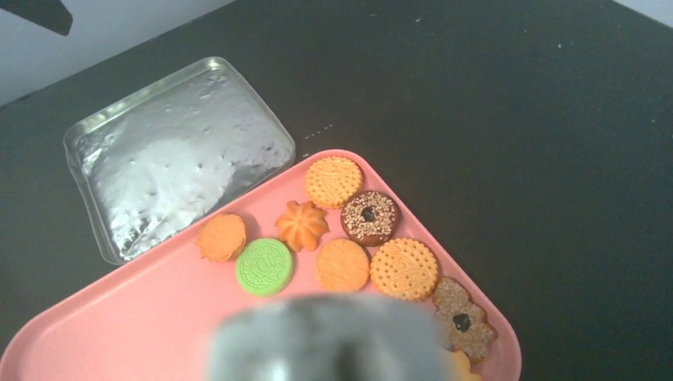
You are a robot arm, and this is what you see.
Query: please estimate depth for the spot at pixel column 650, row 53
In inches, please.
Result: 13.7 in.
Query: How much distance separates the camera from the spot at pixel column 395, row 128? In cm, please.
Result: 32.6 cm.
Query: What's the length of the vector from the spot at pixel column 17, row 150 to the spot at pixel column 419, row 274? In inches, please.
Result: 16.6 in.
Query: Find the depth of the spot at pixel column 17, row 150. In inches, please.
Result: 14.0 in.
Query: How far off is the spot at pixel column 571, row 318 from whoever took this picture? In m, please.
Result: 0.231 m.
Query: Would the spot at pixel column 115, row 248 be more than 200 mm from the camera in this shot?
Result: Yes.
